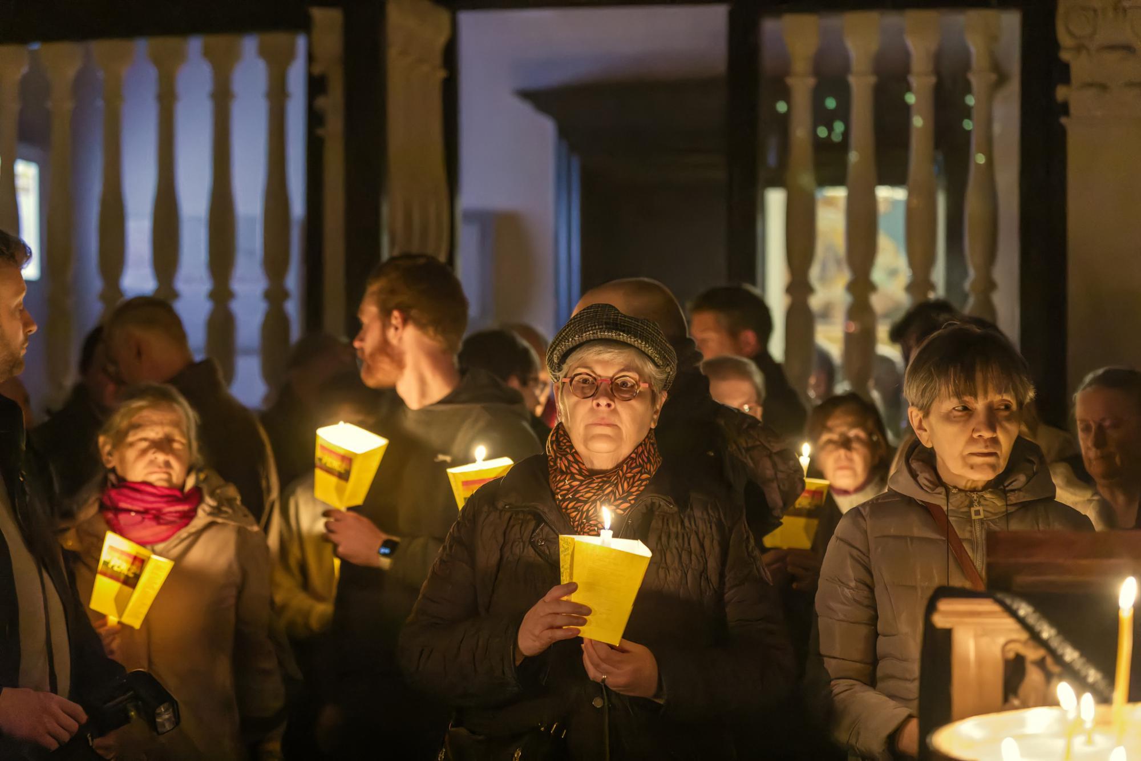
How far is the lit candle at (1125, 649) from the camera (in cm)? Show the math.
Edge pixels: (1129, 576), (1116, 741)
Actual span ~ 22.0 cm
Apparent span = sqrt((1129 - 1116)**2 + (741 - 576)**2) = 166 px
Focal length ~ 1290 px
Distance from the camera = focal length * actual span / apparent span = 1290 * 22.0 / 166 = 171.0 cm
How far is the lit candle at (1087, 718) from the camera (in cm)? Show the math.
Edge pixels: (1088, 692), (1088, 744)
Actual span ~ 6.9 cm
Apparent span = 744 - 692 = 52 px
Distance from the camera = focal length * actual span / apparent span = 1290 * 6.9 / 52 = 171.2 cm
